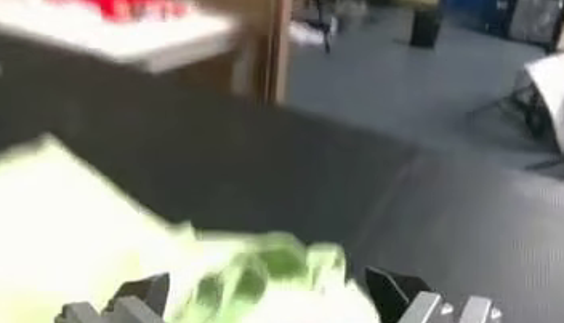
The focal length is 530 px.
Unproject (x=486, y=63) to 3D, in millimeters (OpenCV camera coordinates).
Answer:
(1802, -874, 4801)

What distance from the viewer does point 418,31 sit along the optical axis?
5.254 m

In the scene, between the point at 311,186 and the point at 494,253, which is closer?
the point at 494,253

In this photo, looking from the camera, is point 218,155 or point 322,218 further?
point 218,155

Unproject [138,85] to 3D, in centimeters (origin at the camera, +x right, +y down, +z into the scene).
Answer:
(-19.6, -10.4, 70.6)

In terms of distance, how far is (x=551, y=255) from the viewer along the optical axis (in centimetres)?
42.2

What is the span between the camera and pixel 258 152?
0.547 m

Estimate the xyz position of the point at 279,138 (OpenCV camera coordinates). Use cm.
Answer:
(-0.4, -2.6, 58.8)

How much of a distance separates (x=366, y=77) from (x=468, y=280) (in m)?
3.726

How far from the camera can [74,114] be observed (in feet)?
1.947

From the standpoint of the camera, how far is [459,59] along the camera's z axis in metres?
4.853

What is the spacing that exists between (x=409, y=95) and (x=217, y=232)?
11.342 ft

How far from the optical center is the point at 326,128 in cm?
62.2

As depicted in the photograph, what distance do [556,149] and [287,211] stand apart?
295.0 cm

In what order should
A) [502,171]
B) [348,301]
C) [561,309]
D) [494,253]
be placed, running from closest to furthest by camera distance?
[348,301] < [561,309] < [494,253] < [502,171]

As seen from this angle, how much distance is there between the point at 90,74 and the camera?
0.731m

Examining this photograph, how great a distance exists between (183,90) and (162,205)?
0.300 metres

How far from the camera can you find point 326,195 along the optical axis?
0.478 metres

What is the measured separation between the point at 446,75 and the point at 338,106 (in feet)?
4.464

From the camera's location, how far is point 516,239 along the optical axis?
0.438 m

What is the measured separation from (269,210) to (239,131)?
16.9cm

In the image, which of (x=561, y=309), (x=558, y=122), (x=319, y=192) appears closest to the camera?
(x=561, y=309)

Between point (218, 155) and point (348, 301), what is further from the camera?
point (218, 155)
